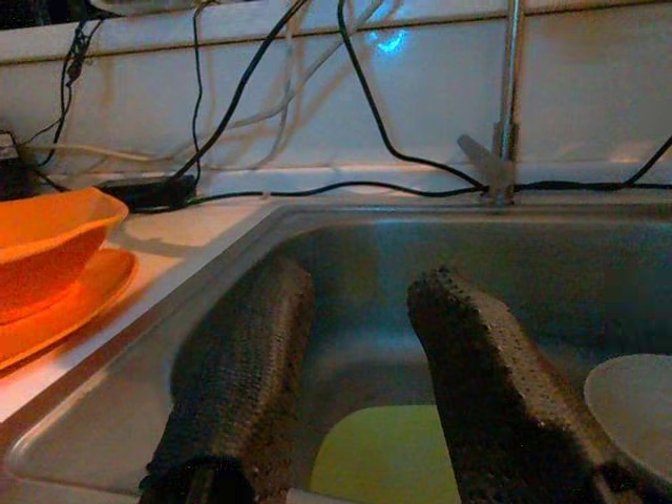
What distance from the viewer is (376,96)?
492 mm

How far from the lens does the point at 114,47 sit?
20.42 inches

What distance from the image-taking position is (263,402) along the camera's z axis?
6.1 cm

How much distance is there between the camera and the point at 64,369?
0.21 metres

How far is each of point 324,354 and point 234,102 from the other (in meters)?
0.30

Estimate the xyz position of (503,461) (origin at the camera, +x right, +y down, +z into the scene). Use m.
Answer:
(0.025, 0.033, 0.064)

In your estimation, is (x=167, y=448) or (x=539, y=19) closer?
(x=167, y=448)

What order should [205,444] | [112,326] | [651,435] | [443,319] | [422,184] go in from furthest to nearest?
[422,184] → [651,435] → [112,326] → [443,319] → [205,444]

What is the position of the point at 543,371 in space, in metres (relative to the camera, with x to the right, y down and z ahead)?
(0.032, 0.019, 0.065)

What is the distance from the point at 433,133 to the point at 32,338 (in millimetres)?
426

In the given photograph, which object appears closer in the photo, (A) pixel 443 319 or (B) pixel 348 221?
(A) pixel 443 319

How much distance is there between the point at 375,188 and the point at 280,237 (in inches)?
6.27

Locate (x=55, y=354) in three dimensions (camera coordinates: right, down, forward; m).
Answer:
(-0.149, 0.058, 0.225)

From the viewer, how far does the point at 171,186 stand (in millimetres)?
554

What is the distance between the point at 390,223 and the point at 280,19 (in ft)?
0.83

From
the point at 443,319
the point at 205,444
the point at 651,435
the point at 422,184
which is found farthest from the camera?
the point at 422,184

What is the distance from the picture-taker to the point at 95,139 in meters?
0.59

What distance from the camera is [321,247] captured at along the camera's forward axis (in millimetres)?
461

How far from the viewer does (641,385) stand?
377 mm

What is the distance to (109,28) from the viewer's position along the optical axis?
0.51 metres

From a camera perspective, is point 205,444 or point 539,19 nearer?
point 205,444

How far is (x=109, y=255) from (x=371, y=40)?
346 mm

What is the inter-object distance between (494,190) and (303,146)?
23.4 cm
